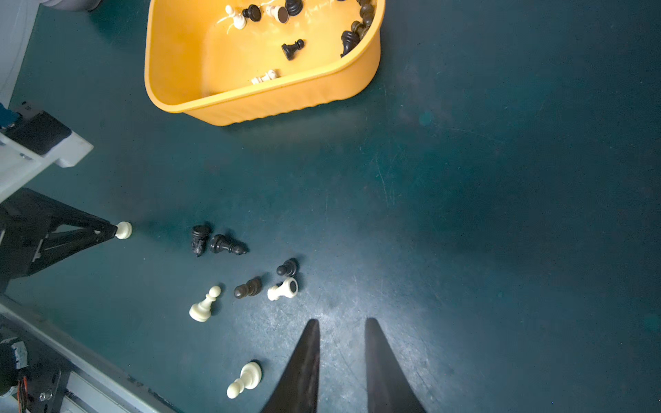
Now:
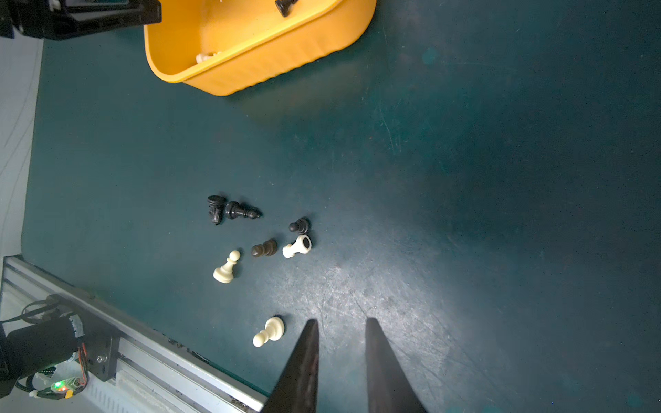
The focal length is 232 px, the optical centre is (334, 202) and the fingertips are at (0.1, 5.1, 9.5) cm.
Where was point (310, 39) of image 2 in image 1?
[314, 89]
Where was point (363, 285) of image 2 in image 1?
[348, 336]
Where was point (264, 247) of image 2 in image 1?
[248, 287]
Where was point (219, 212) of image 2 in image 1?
[202, 244]
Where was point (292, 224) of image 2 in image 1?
[280, 267]
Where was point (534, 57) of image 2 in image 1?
[520, 134]
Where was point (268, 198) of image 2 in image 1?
[257, 234]
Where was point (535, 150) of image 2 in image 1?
[520, 219]
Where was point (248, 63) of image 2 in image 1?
[250, 102]
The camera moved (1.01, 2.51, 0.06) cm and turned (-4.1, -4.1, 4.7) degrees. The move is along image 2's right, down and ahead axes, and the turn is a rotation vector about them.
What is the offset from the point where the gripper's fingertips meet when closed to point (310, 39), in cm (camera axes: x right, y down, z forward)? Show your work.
In image 1: (314, 89)
Lens distortion: small, but non-square pixels can throw off triangulation
Depth by eye: about 20.0 cm
Right of the camera: about -2.1 cm
Down from the camera: about -13.2 cm
From the fingertips = (right, down, depth) - fingertips = (-2.1, -13.2, 20.0) - (0.1, 5.1, 9.5) = (-2.2, -18.3, 10.5) cm
Would closing now pinch that exact spot? no
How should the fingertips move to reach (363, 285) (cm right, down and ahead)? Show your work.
In image 1: (348, 336)
Lens distortion: small, but non-square pixels can throw off triangulation
Depth by eye: about 22.2 cm
Right of the camera: about 2.7 cm
Down from the camera: about 7.4 cm
From the fingertips = (right, down, depth) - fingertips = (2.7, 7.4, 22.2) - (0.1, 5.1, 9.5) = (2.6, 2.3, 12.7) cm
Would closing now pinch that exact spot? no
